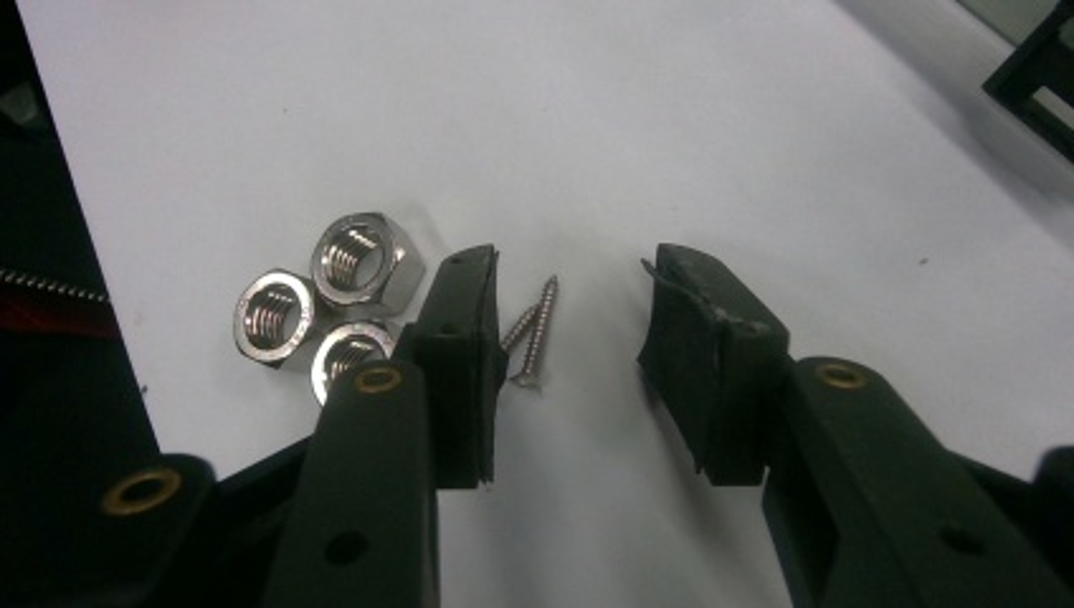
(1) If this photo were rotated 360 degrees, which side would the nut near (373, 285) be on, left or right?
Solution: Left
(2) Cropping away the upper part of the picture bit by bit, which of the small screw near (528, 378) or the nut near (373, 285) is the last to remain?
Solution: The small screw
